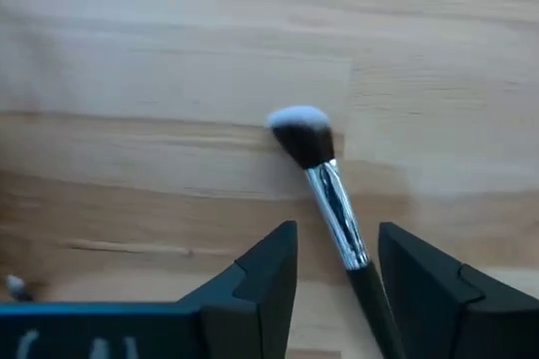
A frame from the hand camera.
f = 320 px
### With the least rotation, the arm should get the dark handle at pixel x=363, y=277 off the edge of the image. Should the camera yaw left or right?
left

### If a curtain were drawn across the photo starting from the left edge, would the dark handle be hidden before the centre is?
no

